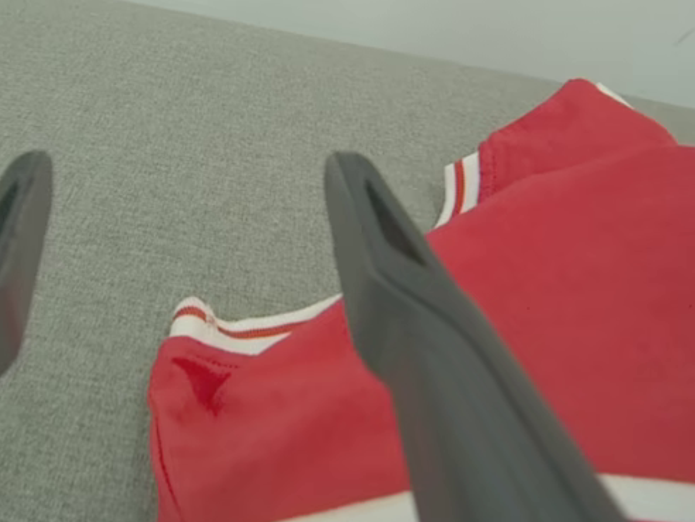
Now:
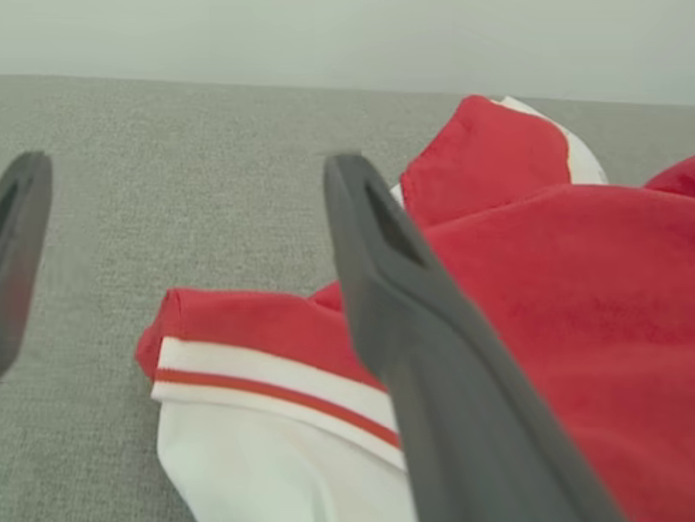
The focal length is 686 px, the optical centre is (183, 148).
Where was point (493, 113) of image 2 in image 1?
[595, 99]
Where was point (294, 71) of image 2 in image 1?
[353, 28]
